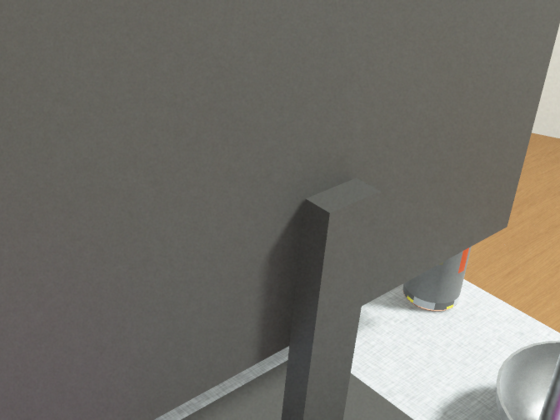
[request] Which is the more faraway one, the spot at pixel [279, 356] or the spot at pixel [62, 117]?
[reply] spot at pixel [279, 356]
[request] What's the camera depth reading for the spot at pixel [292, 260] in cm? Roughly is fine. Number only.
[reply] 65
[request] The spot at pixel [2, 29] is less than 20 centimeters from camera, true? (Y/N)
[reply] N
[request] What is the depth value of the spot at pixel [252, 9] in cm? Roughly is fine. Number only.
[reply] 50
[request] Looking at this photo, what's the depth of the spot at pixel [289, 201] in cm? Roughly is fine. Number only.
[reply] 61
[request] Next, the distance between the spot at pixel [252, 9] and the spot at pixel [2, 29]. Measure in cm. Roughly is fine. Number only.
[reply] 16
